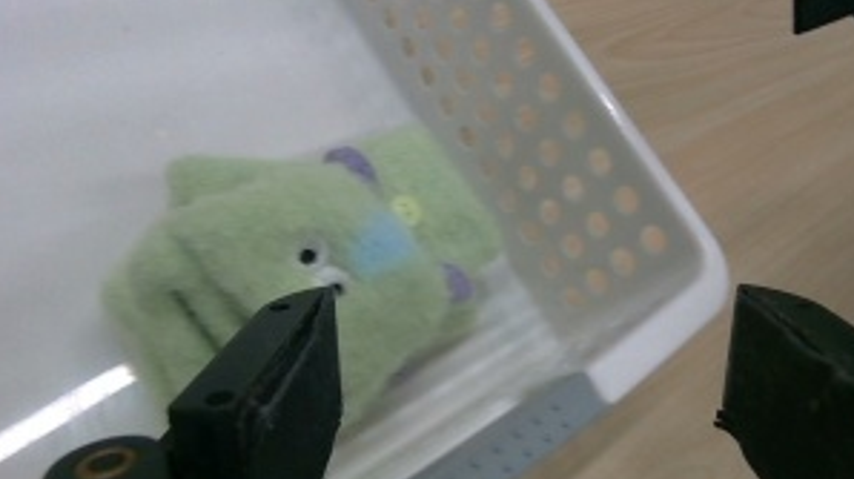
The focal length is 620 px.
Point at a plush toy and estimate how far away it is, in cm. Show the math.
Pixel: (362, 219)
Endpoints: (111, 310), (489, 262)
Apparent size = sqrt((489 - 111)^2 + (310 - 262)^2) = 381 px
Physical size: about 11.2 cm
Depth = focal length * physical size / apparent size = 620 * 11.2 / 381 = 18.2 cm
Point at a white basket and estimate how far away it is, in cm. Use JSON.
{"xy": [113, 55], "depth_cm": 22.0}
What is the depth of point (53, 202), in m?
0.19
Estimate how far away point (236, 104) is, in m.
0.23
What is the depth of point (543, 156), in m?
0.22
